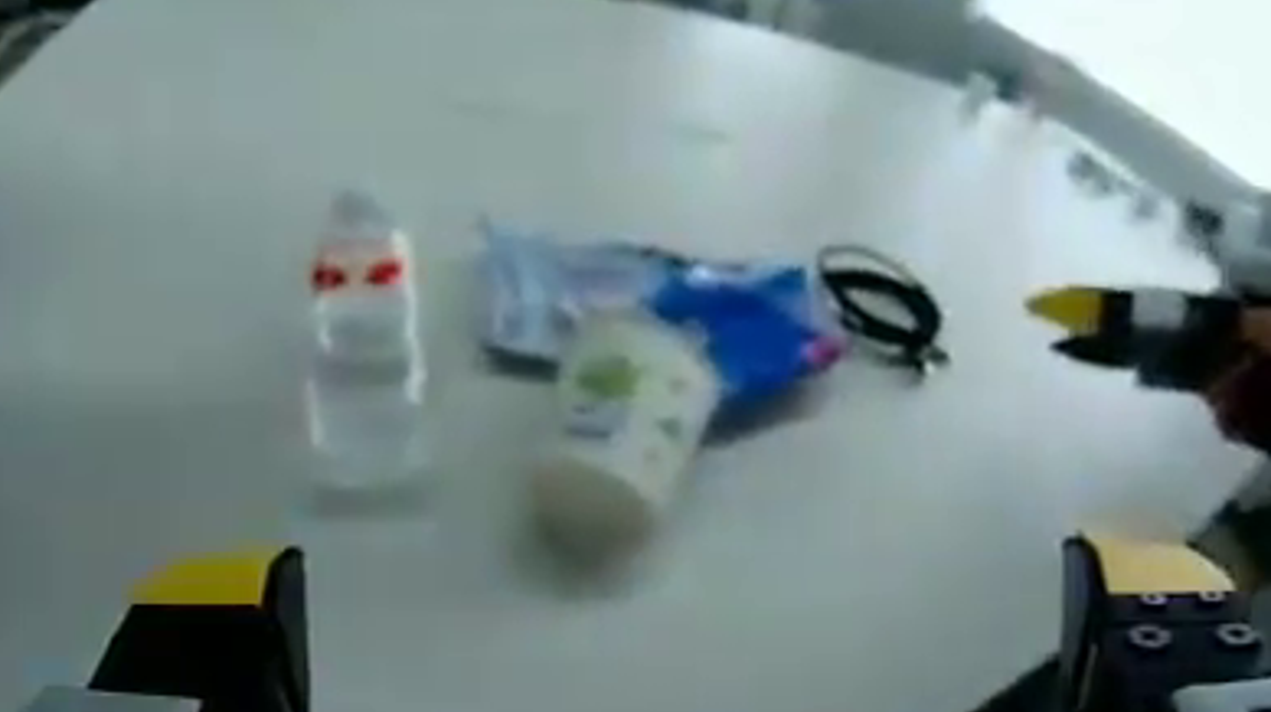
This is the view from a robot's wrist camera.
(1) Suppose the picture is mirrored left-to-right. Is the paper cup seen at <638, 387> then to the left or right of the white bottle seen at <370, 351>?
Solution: left
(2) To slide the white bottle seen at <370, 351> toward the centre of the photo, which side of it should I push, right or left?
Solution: left
